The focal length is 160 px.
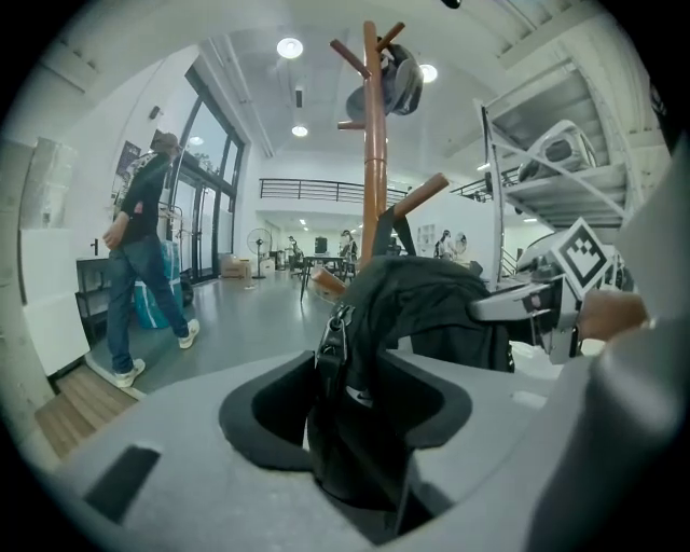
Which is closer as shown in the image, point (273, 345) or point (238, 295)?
point (273, 345)

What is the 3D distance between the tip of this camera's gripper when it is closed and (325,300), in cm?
277.0

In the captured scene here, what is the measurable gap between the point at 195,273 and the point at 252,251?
1.887m

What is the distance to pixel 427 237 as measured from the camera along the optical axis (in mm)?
4783

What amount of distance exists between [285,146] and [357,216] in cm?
375.1

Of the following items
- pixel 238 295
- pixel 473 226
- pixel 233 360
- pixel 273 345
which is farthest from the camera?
pixel 473 226

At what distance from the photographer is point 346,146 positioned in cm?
491.2

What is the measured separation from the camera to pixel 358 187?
5.658 meters

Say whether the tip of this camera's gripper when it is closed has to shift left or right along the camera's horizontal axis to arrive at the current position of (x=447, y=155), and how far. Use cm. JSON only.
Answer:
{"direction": "right", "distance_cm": 361.0}

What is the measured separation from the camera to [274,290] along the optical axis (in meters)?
3.176

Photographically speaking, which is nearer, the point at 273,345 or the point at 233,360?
the point at 233,360

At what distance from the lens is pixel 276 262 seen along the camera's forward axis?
5.471 meters

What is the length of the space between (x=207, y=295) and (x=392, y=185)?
669.3cm

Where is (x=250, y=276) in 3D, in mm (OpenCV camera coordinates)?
(-2684, 97, 4216)

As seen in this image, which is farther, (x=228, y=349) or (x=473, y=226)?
(x=473, y=226)

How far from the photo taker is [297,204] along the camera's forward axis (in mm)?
5508

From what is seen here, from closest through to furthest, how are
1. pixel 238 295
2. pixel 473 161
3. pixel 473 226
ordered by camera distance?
pixel 238 295 → pixel 473 226 → pixel 473 161

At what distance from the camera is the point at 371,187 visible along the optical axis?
0.677ft

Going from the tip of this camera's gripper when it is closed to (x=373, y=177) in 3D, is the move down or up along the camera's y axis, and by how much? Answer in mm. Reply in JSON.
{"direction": "up", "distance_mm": 185}

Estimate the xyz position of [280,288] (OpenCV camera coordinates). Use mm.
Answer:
(-1400, 329, 3360)

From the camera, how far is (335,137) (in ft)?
14.829

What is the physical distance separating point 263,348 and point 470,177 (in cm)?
785.3

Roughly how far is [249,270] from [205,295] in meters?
1.910

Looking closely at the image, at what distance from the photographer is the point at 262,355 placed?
3.943 feet

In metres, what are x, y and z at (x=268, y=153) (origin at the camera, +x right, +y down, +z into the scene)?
(-2.837, -4.415, 4.895)

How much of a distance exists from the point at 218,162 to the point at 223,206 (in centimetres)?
120.1

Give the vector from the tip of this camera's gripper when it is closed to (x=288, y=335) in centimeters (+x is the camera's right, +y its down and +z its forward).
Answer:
(-59.8, 59.1, 145.1)
